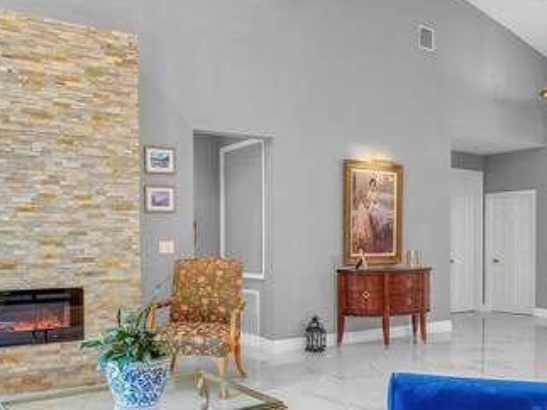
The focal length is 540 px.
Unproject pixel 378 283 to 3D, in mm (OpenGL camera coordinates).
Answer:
(1082, -866, -6115)

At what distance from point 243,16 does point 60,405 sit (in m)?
4.36

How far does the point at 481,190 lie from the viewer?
9640 mm

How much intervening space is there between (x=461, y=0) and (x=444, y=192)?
7.89 ft

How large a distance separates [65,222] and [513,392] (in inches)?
123

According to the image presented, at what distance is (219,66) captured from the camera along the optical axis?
539 centimetres

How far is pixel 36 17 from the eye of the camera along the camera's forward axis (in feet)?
12.9

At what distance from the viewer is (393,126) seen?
6906mm

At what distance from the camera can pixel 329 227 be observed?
623 cm

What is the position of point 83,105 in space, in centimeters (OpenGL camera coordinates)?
(-149, 78, -412)

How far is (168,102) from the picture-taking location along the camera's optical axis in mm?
5002

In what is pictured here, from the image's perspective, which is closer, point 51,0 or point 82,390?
point 82,390

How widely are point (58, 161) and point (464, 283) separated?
724 cm

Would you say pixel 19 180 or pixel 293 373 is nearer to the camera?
pixel 19 180

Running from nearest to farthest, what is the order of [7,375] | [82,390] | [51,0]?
[82,390] < [7,375] < [51,0]

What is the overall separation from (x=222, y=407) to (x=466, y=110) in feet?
20.8

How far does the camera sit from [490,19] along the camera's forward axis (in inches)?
317

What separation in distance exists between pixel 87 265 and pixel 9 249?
2.03 feet

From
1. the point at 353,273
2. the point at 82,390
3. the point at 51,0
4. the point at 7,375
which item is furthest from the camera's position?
the point at 353,273

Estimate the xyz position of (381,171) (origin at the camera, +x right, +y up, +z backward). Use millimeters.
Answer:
(1197, 358, -6729)

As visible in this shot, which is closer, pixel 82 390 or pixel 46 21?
pixel 82 390

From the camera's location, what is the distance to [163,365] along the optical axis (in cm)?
230

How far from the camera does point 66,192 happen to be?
3982mm
